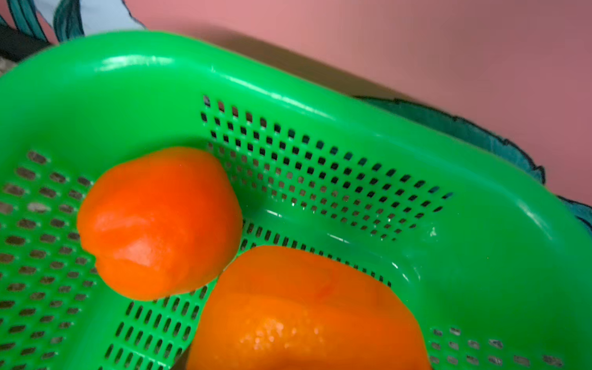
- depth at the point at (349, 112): 11.4 centimetres
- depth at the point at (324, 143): 12.6 centimetres
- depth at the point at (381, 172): 12.7 centimetres
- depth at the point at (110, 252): 11.4 centimetres
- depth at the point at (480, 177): 11.2 centimetres
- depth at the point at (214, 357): 6.3 centimetres
